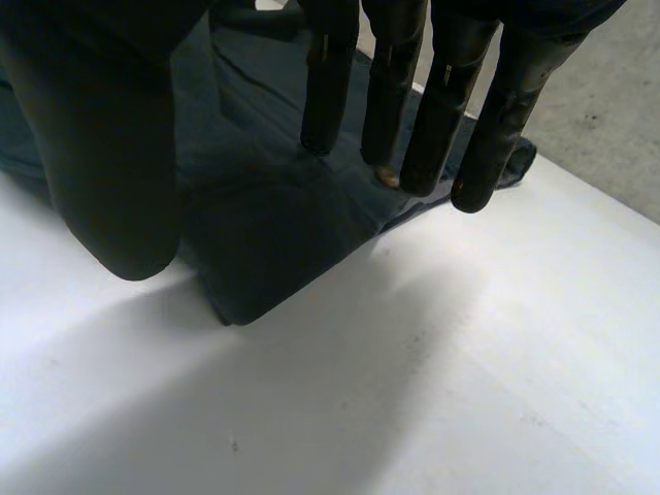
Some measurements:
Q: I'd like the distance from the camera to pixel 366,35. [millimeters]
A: Pixel 366,35 sits 739 millimeters from the camera.
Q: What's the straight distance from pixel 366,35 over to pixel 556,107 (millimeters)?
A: The straight-line distance between pixel 366,35 and pixel 556,107 is 352 millimeters.
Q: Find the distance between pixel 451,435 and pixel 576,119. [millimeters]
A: Measured in 3D, the distance from pixel 451,435 to pixel 576,119 is 600 millimeters.
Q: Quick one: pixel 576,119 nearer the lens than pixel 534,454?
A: no
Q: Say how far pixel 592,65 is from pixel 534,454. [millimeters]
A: Straight-line distance, pixel 592,65 to pixel 534,454: 599 millimeters.
